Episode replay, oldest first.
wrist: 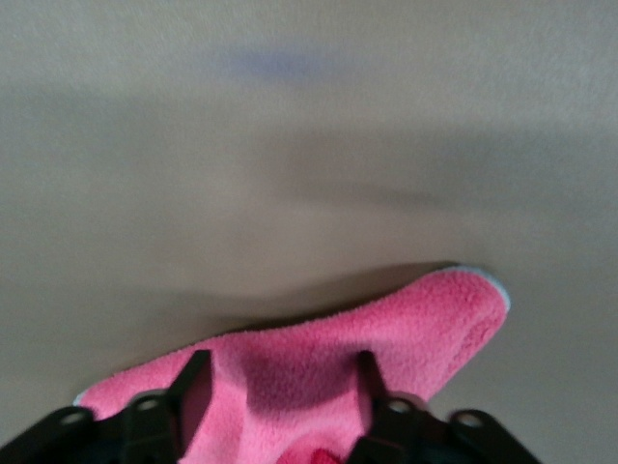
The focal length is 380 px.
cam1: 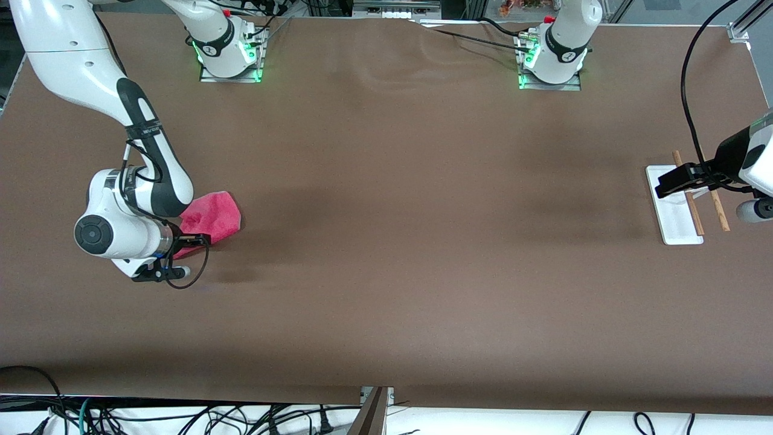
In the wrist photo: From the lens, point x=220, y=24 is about 13.1 cm away.
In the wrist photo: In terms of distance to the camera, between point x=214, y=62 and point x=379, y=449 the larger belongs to point x=214, y=62.
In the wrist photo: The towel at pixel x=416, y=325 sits 15.0 cm from the camera.
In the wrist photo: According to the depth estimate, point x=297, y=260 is 16.2 cm from the camera.
